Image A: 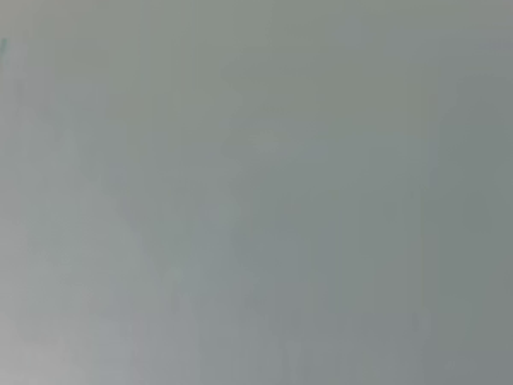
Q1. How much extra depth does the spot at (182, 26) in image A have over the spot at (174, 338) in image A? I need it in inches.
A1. 2.7 inches

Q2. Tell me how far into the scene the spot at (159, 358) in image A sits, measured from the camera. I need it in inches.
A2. 14.0 inches

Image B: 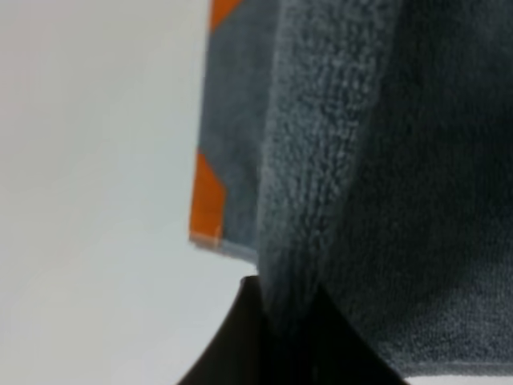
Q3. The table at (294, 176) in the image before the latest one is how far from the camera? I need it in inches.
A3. 15.3 inches

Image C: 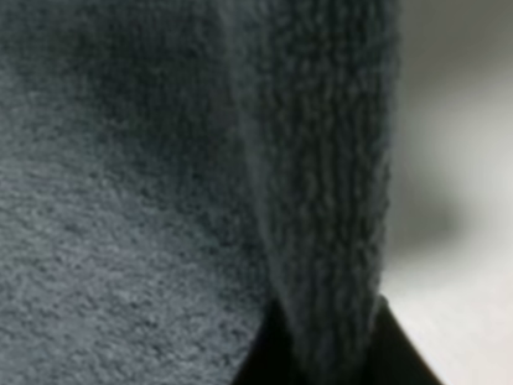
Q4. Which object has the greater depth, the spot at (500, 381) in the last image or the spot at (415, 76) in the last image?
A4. The spot at (500, 381) in the last image

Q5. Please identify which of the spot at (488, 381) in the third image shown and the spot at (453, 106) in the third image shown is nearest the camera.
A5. The spot at (453, 106) in the third image shown

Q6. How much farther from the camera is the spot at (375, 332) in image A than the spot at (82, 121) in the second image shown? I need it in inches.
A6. 3.5 inches

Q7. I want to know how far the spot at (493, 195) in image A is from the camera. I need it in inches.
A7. 15.1 inches

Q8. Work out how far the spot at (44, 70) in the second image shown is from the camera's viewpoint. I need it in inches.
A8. 10.9 inches

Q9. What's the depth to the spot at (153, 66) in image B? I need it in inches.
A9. 9.8 inches

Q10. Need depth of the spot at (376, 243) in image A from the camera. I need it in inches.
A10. 14.8 inches

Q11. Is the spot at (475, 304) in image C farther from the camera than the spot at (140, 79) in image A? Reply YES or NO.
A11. NO

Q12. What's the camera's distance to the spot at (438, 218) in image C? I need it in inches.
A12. 6.1 inches

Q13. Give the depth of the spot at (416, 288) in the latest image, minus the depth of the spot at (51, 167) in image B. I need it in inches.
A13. -4.8 inches

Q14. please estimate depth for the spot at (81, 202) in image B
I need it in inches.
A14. 10.8 inches

